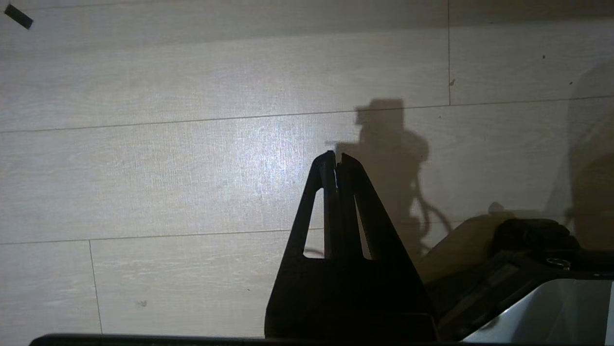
Measured from the camera, is the point at (13, 187) farther than the spot @ (555, 310)? Return a boolean.
Answer: True
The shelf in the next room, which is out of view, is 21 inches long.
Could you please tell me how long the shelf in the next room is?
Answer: The shelf in the next room is 21 inches long.
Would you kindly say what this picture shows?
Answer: The picture shows a black gripper over a pale wood-look floor, with shadows falling across the planks and other dark equipment at the lower right.
Give the depth of the point at (92, 52) relative to the camera. (Unit: mm) Roughly is fine.
Answer: 528 millimeters
Is the point at (21, 236) more distant from the camera than 1000 millimeters? Return a boolean.
Answer: False
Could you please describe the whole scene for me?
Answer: A black two-fingered gripper reaches up from the bottom of the view over a light, wood-look plank floor. Shadows fall across the floor to its right, and a dark object with a pale, shiny area sits in the lower right corner. A small dark piece lies near the upper left corner.
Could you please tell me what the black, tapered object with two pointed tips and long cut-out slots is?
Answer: It is a robotic gripper with two fingers.
